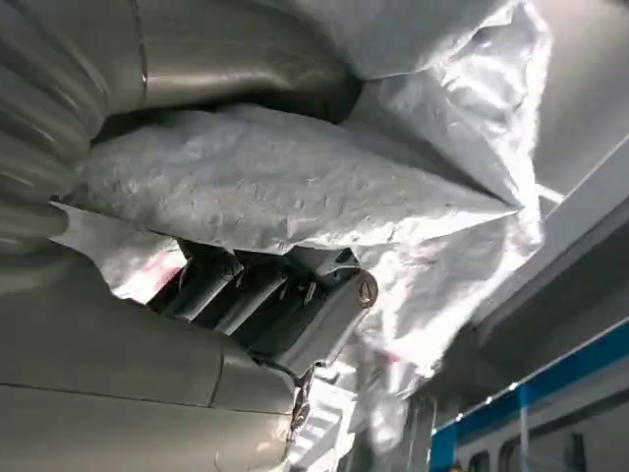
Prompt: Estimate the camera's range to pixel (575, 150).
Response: Around 2.33 metres.

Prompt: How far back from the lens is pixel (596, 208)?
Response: Around 2.58 metres.

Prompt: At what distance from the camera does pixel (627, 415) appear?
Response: Around 2.37 metres.

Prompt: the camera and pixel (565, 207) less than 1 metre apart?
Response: No.

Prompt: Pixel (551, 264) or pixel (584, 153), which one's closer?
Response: Pixel (584, 153).

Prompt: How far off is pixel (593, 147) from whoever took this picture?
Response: Around 2.29 metres.

